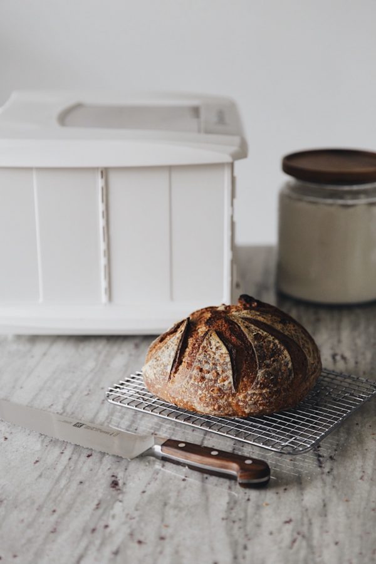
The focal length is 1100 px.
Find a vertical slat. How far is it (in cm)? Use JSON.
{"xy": [197, 233], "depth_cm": 153.1}
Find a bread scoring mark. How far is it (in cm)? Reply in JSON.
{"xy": [235, 347], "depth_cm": 128.8}
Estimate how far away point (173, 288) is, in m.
1.556
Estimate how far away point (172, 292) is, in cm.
155.7
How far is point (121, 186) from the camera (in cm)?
150.9
